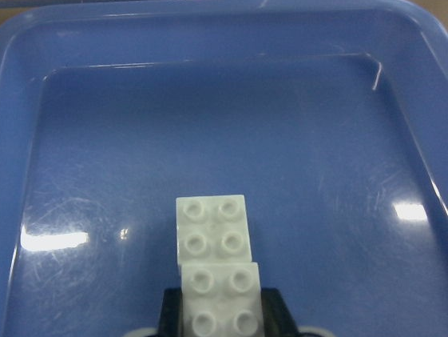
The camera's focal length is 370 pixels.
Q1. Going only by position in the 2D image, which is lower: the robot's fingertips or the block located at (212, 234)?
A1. The robot's fingertips

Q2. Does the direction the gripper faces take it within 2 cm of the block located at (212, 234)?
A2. No

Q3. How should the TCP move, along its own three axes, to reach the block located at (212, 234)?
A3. 0.4 cm left / 3.2 cm up / 0.7 cm forward

